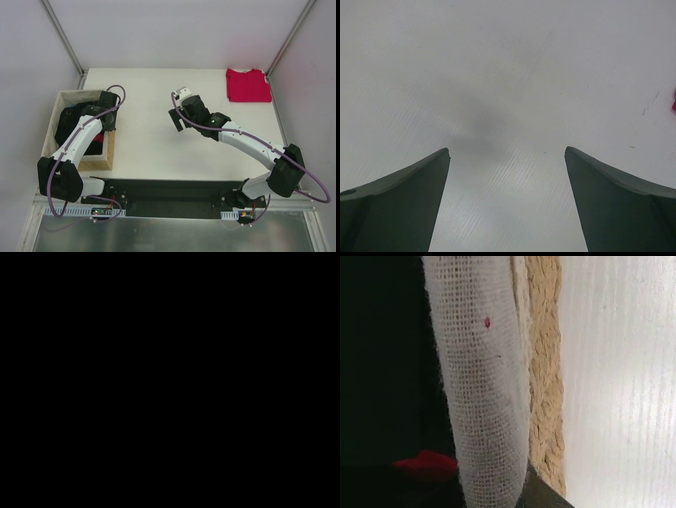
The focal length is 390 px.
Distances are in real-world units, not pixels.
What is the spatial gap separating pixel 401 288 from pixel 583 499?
199 millimetres

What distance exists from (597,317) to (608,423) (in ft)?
0.229

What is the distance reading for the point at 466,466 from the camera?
87mm

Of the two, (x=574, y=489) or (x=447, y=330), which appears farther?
(x=574, y=489)

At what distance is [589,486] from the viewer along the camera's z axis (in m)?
0.278

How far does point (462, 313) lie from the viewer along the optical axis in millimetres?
78

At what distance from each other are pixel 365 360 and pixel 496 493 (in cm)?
10.7

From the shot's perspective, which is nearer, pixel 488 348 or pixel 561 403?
pixel 488 348

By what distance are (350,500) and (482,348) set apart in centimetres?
14.9

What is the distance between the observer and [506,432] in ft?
0.285

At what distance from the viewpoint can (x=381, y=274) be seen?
0.537 ft

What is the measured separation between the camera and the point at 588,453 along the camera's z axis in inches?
10.57

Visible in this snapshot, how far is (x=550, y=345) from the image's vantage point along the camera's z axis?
0.235m

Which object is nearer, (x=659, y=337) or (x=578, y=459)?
(x=659, y=337)

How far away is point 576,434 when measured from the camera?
0.873 ft

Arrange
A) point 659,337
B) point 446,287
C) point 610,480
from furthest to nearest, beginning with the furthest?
point 610,480 > point 659,337 > point 446,287

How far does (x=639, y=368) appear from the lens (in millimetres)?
238

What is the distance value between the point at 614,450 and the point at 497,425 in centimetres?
19.5

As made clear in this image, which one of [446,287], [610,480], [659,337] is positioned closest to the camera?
[446,287]

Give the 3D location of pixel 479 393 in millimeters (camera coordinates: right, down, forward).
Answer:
(-6, 3, 83)

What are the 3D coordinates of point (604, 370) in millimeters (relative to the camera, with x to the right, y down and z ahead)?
(60, -7, 245)

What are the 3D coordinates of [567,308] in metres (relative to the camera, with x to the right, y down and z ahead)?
(0.035, -0.043, 0.238)
